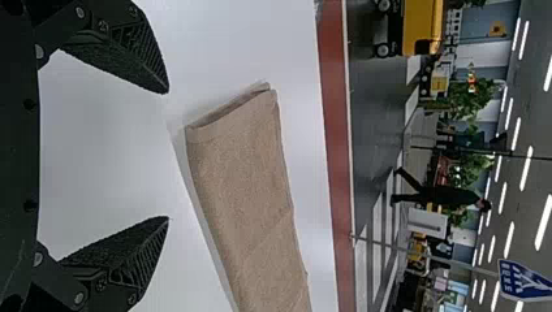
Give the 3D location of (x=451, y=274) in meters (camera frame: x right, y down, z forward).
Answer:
(4.831, 3.323, 7.709)

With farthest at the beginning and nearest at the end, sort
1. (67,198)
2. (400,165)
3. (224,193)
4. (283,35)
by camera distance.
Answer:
(400,165), (283,35), (224,193), (67,198)

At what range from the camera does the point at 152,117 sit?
0.845 feet

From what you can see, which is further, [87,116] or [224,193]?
[224,193]

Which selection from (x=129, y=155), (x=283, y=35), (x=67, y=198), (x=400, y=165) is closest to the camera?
(x=67, y=198)

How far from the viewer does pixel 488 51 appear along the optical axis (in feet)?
32.104

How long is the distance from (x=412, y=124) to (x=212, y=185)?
24.062ft

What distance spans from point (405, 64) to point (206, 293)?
6.381 metres

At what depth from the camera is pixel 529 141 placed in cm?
696.7

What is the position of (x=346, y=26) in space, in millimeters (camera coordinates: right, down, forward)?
(715, -1297, 2833)

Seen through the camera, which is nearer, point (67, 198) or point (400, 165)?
point (67, 198)

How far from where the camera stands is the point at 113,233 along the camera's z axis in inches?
9.57

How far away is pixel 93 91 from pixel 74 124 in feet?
0.093

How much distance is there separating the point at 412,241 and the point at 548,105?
4.312 metres

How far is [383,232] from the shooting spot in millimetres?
5421

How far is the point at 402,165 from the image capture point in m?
6.441

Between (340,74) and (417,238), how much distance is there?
6145mm

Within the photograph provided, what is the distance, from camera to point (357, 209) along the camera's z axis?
379.7cm

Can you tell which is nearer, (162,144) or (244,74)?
(162,144)

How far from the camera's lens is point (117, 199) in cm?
24.0

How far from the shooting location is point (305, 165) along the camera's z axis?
527 mm

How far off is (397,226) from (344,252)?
3834mm

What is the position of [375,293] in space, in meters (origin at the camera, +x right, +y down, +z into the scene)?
(1.882, 2.623, 5.300)
